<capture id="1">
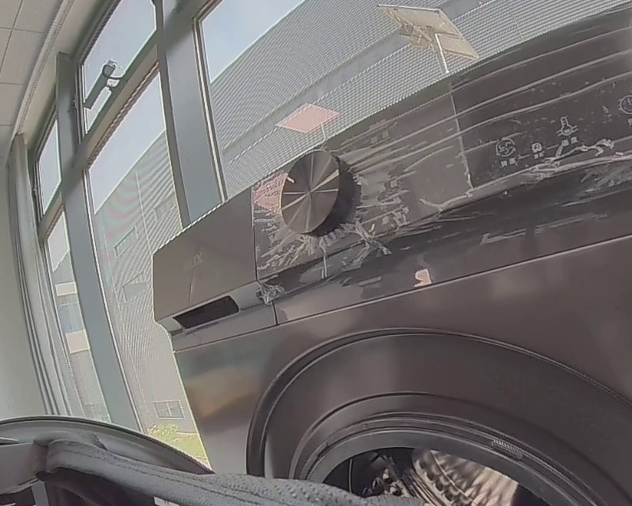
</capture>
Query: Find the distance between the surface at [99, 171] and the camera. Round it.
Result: roughly 8 feet
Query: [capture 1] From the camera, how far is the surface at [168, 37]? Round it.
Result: roughly 5 feet
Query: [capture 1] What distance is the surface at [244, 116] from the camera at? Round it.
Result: roughly 5 feet
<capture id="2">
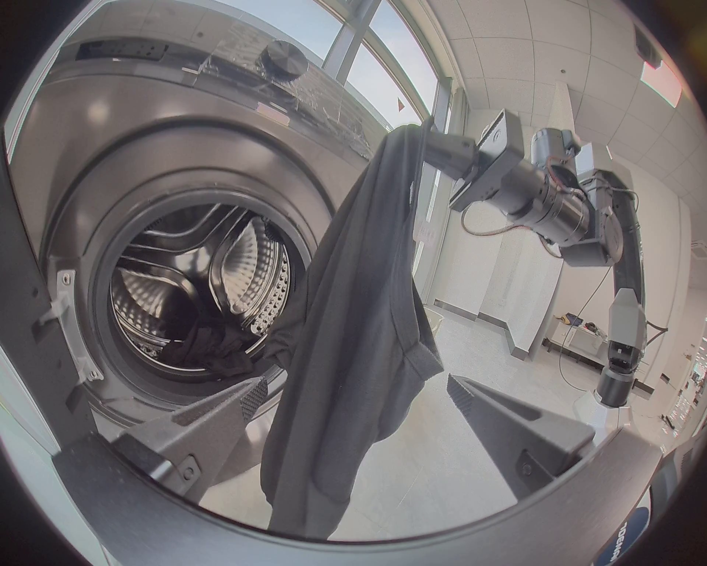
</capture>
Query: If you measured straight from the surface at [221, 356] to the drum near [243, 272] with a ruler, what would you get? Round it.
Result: roughly 1 foot
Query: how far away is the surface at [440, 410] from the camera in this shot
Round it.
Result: roughly 2 feet
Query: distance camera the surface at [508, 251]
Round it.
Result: roughly 6 feet
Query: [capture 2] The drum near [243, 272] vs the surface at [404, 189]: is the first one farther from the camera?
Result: yes
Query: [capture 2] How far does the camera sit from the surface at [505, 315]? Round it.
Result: roughly 7 feet
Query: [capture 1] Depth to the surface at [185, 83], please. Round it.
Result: roughly 5 feet
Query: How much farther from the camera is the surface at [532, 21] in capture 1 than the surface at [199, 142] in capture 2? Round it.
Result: 2 feet
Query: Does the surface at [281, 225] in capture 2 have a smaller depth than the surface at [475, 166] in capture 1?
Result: no
